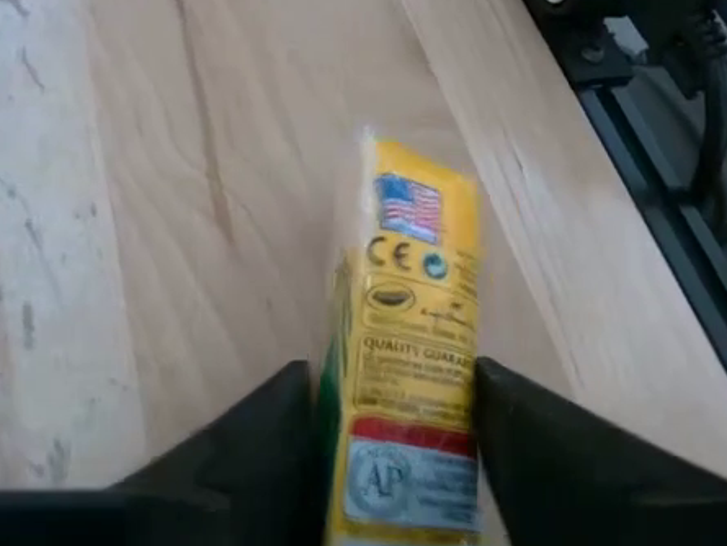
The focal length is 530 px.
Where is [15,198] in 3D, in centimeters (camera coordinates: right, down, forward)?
(-8.3, -1.8, 12.2)

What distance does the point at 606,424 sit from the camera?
0.251 feet

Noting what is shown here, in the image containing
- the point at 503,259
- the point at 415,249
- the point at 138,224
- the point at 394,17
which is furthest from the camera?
the point at 394,17

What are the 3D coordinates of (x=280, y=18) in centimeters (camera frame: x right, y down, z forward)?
(-2.7, -8.1, 17.0)

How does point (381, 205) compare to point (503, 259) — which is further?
point (503, 259)

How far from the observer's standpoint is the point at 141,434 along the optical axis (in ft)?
0.350

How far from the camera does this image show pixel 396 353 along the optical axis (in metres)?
0.092

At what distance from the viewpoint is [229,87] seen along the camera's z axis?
152 mm

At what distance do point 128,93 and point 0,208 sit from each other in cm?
4.6

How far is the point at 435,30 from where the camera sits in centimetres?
18.6

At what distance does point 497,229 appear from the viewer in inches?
6.05

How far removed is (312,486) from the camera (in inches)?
3.53

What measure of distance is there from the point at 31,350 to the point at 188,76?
87 mm

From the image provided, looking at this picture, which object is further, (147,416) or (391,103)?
(391,103)

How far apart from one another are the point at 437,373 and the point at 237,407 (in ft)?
0.116

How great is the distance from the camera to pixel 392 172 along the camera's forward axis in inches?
4.20

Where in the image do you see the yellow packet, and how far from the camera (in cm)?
(407,339), 9.4 cm

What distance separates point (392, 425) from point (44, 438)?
0.071 meters
